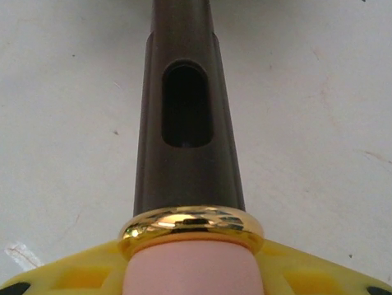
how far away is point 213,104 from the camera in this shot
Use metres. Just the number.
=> 0.081
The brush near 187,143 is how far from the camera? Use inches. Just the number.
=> 3.1
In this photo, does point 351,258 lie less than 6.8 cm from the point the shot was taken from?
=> No
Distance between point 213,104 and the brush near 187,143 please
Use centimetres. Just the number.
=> 1.2
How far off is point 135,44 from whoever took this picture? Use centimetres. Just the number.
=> 19.6
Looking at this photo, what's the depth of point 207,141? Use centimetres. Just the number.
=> 7.6
